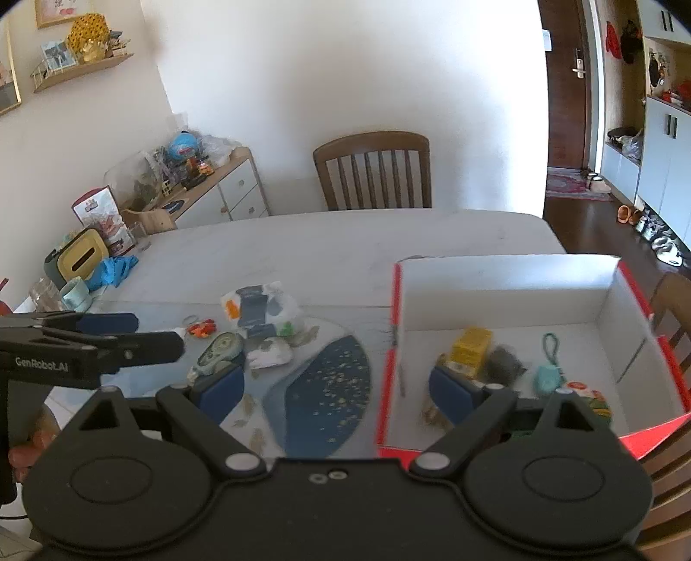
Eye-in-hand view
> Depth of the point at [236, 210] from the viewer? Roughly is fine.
I'd estimate 1241 mm.
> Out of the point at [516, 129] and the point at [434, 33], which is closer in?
the point at [434, 33]
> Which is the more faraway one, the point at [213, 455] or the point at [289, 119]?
That's the point at [289, 119].
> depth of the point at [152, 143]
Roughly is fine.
I'd say 1139 mm.
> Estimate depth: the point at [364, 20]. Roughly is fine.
Roughly 859 mm.
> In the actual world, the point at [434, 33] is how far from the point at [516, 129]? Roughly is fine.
My estimate is 489 mm.
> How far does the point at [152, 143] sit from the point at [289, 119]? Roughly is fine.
625 mm or so.
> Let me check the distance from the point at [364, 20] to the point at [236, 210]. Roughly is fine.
Roughly 922 mm in a straight line.
